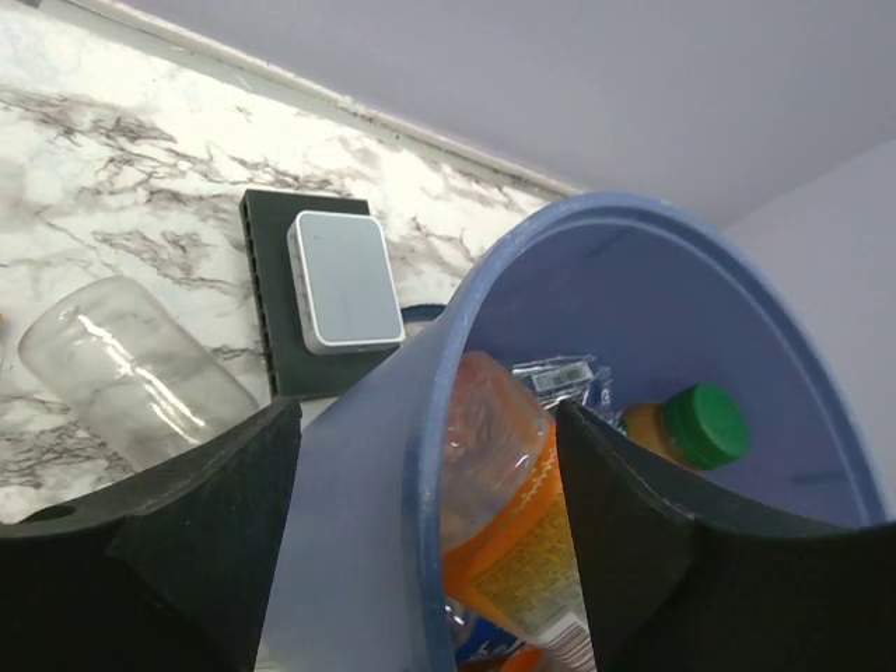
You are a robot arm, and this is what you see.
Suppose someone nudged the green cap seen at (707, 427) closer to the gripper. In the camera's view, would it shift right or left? Left.
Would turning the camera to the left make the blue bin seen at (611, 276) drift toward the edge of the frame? Yes.
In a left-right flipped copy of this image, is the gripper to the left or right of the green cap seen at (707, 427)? Right.
